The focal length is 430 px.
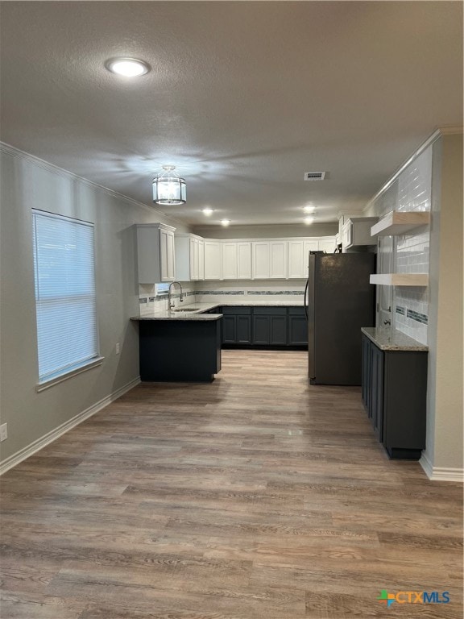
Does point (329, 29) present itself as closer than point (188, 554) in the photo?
Yes

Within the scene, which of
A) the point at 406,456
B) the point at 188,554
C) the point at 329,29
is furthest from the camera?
the point at 406,456

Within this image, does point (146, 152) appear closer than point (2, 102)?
No

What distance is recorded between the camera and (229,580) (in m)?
2.06

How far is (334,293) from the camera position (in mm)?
5598

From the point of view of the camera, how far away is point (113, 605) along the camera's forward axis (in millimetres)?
1905

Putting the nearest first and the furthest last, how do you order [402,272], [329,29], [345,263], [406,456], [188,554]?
1. [329,29]
2. [188,554]
3. [406,456]
4. [402,272]
5. [345,263]

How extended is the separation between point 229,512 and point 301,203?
4557mm

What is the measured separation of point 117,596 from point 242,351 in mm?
6409

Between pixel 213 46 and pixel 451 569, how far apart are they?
8.95 feet

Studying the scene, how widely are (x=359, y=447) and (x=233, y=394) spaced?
197 cm

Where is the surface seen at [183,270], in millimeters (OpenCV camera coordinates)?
(-855, -686, 7516)

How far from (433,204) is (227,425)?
2.67m

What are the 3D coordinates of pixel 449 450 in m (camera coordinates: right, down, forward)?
(1.57, 1.01, 3.09)

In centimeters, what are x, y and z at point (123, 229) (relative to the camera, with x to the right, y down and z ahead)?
(-136, -101, 538)

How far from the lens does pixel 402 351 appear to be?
10.9 feet

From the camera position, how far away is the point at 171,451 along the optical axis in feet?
11.8

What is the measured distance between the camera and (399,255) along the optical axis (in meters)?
4.18

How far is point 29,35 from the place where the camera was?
182 cm

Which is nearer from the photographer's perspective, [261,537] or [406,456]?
[261,537]

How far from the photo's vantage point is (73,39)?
184 cm

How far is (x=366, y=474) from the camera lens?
3.17 metres

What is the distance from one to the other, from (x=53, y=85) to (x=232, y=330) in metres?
6.37
